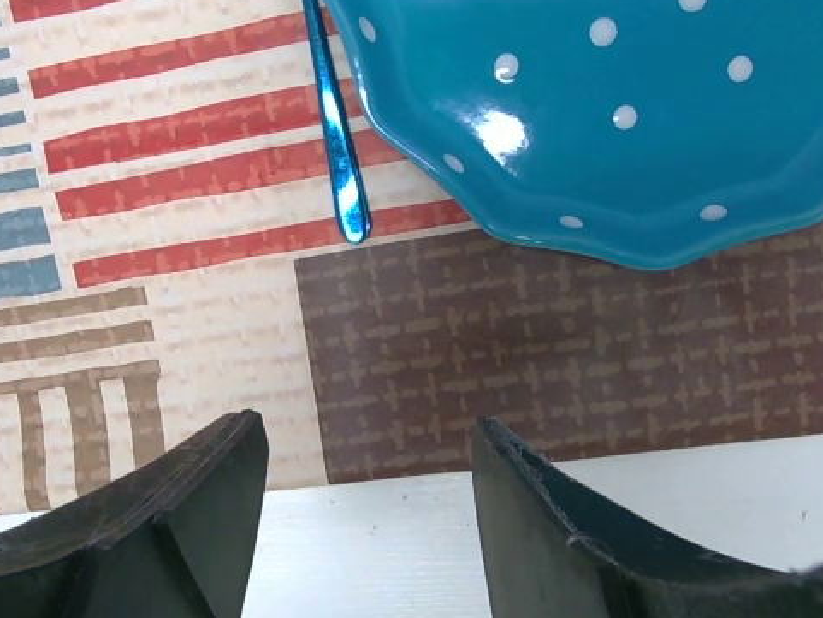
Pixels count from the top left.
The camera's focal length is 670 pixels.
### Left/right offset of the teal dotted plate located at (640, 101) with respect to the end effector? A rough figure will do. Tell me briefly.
Close to 9cm right.

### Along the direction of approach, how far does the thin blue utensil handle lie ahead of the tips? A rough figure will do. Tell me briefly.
I'd say 11cm.

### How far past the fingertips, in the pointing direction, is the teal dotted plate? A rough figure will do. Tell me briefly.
Something like 11cm.

